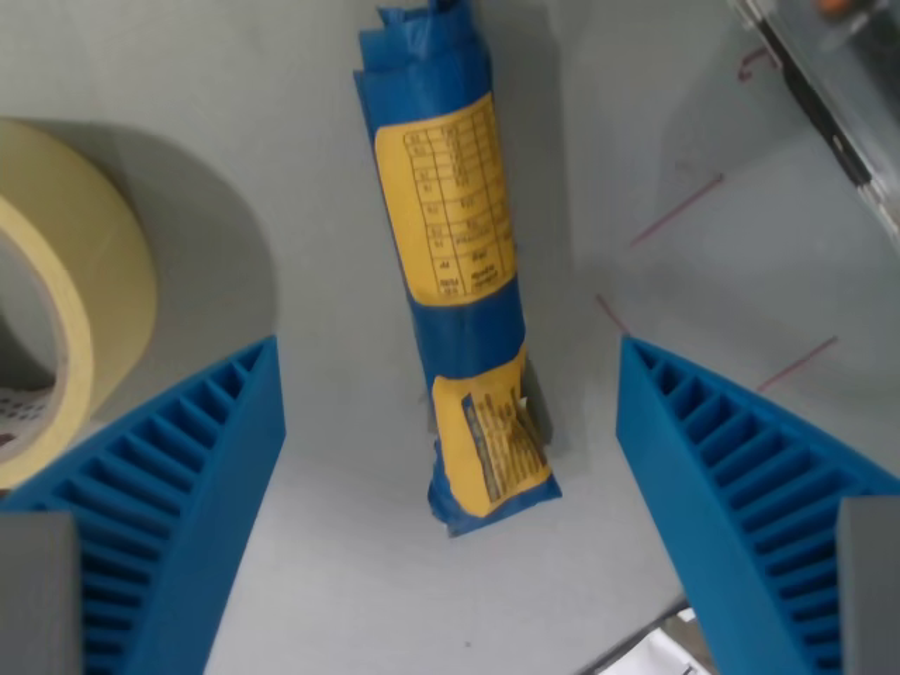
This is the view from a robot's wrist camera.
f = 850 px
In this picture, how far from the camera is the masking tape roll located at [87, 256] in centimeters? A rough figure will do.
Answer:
Around 22 cm.
